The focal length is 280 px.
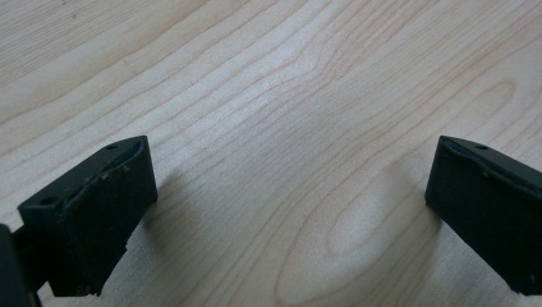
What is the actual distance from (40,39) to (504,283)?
20.1 centimetres

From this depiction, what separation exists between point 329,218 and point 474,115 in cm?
7.3

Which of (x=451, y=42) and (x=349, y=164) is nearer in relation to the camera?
(x=349, y=164)

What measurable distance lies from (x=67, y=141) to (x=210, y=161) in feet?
0.181

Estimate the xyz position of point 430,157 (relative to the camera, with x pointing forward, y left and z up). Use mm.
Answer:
(102, -59, -2)

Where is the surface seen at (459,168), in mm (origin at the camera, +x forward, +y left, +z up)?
(72, -49, -4)

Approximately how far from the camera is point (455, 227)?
0.075 m

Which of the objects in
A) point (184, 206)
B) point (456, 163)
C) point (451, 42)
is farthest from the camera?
point (451, 42)

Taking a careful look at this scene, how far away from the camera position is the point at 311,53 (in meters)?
0.120

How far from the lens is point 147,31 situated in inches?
4.90

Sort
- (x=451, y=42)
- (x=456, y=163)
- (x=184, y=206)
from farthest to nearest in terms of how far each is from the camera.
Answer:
1. (x=451, y=42)
2. (x=184, y=206)
3. (x=456, y=163)

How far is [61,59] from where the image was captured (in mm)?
118

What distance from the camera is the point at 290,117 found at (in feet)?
0.354

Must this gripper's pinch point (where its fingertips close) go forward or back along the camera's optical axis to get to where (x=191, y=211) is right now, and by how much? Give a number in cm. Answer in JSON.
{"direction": "back", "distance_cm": 1.8}

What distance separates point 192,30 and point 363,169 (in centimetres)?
9.6

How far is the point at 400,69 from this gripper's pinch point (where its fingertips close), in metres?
0.059

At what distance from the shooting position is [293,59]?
0.119m

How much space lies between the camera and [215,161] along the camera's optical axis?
3.97 inches

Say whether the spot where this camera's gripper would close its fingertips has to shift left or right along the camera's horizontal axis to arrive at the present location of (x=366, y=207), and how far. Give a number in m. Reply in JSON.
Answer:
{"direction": "right", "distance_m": 0.023}

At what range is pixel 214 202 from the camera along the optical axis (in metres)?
0.095

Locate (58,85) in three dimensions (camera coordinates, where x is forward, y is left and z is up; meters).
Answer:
(0.113, 0.088, 0.028)

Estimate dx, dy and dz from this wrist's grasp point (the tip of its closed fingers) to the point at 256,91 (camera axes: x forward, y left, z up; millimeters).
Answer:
(1, 16, 27)

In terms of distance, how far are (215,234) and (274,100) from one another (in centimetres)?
5.5

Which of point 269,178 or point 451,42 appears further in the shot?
point 451,42

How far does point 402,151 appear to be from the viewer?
103 mm

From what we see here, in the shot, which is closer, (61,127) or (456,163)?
(456,163)
